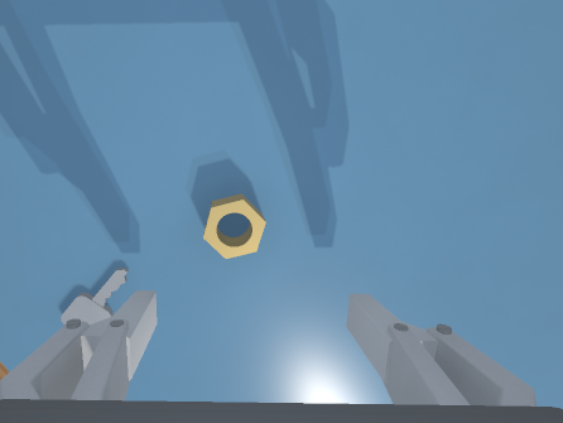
depth of the nut at pixel <239, 241>
In m, please. Use a full sentence.

The distance from the camera to the nut at pixel <239, 241> is 0.152 m.

depth of the key at pixel <96, 303>
In m, please. Use a full sentence.

The distance from the camera to the key at pixel <96, 303> is 0.151 m.

depth of the spot at pixel <533, 11>
In m, please. Use a full sentence.

The distance from the camera to the spot at pixel <533, 11> is 0.159 m.

